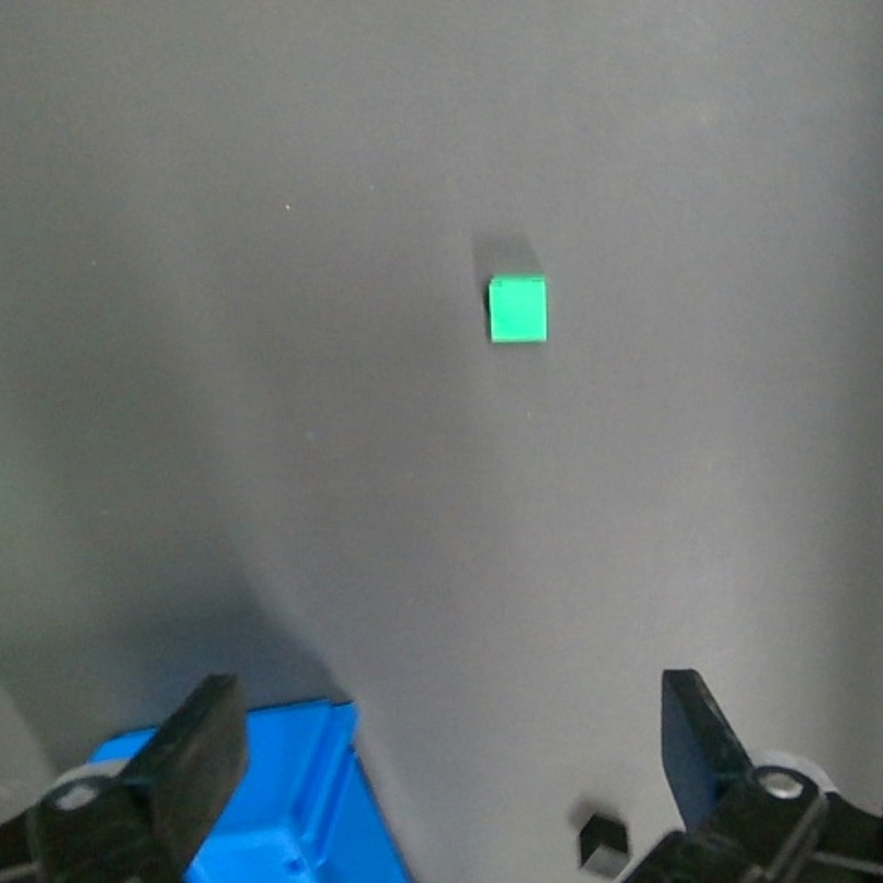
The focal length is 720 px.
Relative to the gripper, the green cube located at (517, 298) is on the right.
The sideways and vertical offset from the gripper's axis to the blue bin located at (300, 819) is 5 inches left and 9 inches down.
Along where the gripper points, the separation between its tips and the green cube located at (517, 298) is 12 inches.
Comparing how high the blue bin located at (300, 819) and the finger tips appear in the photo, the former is lower.
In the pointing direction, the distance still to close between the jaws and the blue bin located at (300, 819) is 13 inches.
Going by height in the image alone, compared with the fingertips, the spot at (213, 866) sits lower.
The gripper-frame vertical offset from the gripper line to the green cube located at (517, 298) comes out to 5 inches up.
